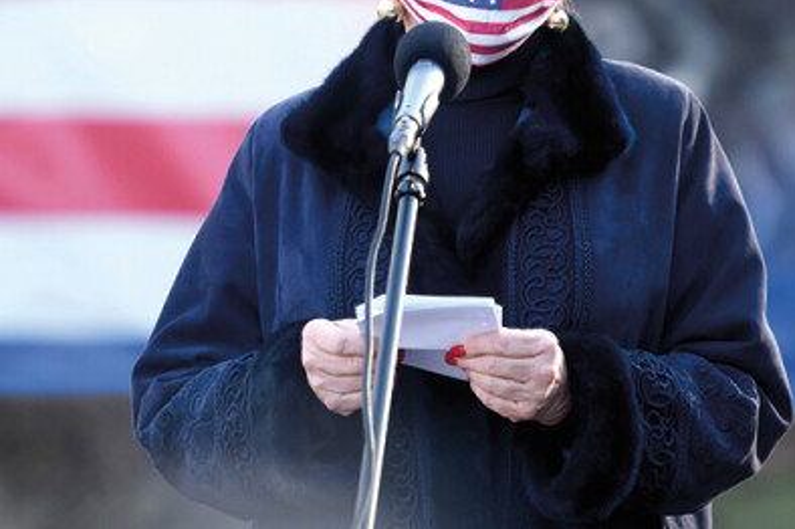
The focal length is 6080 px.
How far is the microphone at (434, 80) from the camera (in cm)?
497.1
